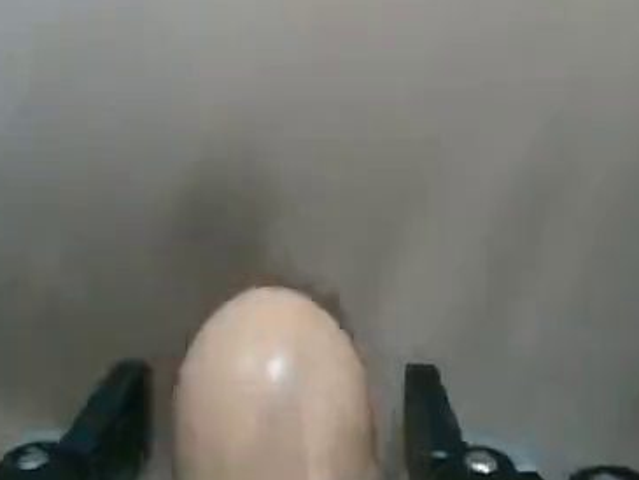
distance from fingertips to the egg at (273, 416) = 1.4 inches.
